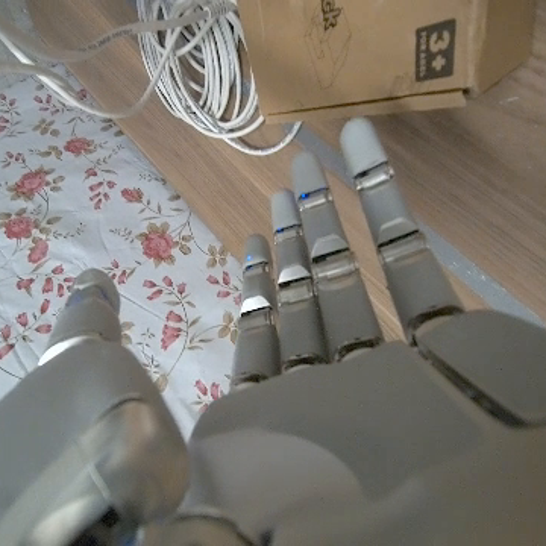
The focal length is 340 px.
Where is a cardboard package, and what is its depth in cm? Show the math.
Pixel: (351, 58)
Edge pixels: (251, 61), (522, 61)
Size in pixels = 522 − 251 = 271 px
Actual size ≈ 15.4 cm
Distance from the camera = focal length × actual size / size in pixels = 340 × 15.4 / 271 = 19.3 cm
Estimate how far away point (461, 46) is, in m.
0.15
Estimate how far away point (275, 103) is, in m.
0.24
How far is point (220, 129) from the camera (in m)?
0.41
